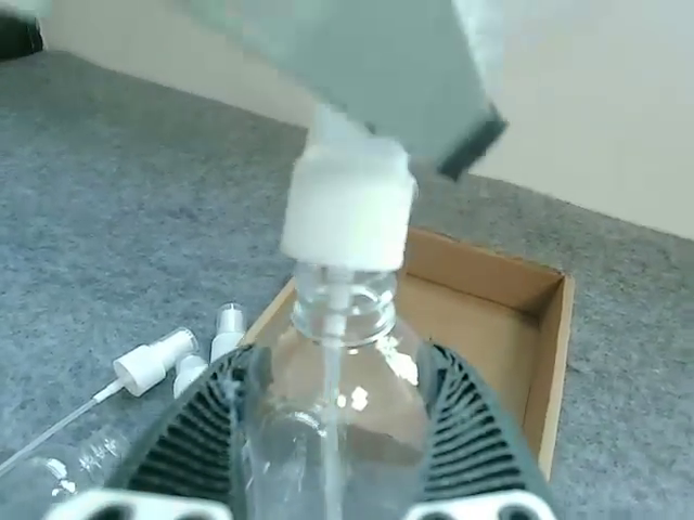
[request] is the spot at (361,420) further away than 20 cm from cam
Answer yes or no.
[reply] no
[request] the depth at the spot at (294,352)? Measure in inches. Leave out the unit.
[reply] 3.7
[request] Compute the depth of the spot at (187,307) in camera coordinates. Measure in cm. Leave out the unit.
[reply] 31.6
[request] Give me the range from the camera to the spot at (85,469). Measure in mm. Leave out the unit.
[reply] 212
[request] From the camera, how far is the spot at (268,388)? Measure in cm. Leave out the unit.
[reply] 9.6
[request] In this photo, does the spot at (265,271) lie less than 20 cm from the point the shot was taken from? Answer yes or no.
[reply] no
